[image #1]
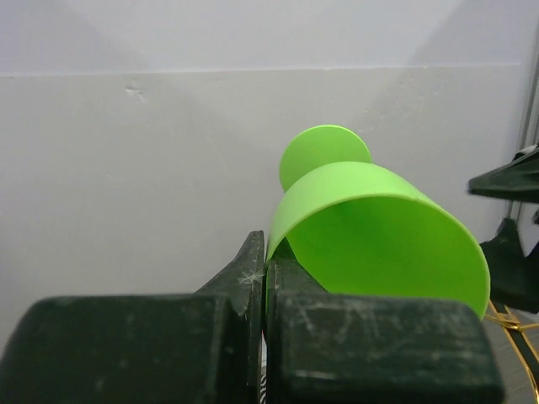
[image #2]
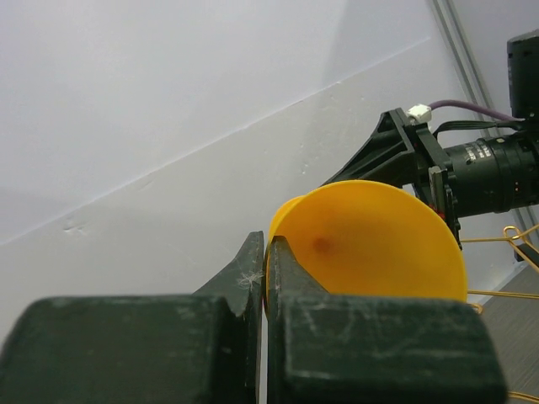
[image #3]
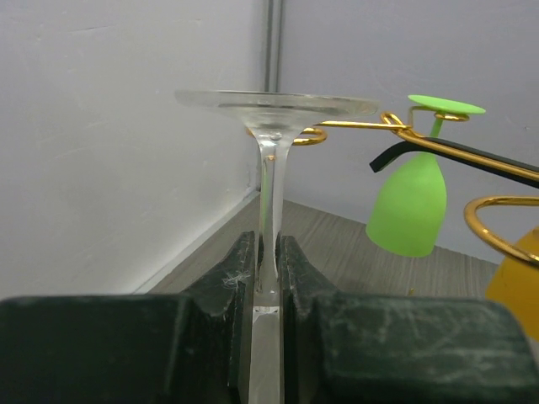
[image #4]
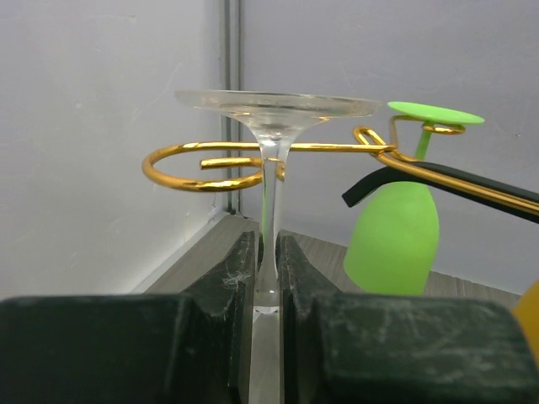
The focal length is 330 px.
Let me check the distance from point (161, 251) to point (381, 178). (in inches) 16.2 inches.
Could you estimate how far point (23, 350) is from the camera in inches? 1.2 inches.
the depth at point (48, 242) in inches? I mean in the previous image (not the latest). 13.3 inches.
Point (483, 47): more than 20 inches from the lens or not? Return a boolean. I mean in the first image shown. True
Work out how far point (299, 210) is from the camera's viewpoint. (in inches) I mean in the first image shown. 4.4 inches.
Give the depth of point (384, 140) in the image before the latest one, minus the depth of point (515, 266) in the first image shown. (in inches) 13.1 inches.
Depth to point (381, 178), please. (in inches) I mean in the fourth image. 7.5 inches.
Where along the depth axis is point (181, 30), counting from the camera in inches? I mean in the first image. 19.4 inches.
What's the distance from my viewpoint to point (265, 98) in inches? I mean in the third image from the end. 23.6 inches.
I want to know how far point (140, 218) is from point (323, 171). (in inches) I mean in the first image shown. 18.5 inches.
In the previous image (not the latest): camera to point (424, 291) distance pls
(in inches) 19.2 inches.
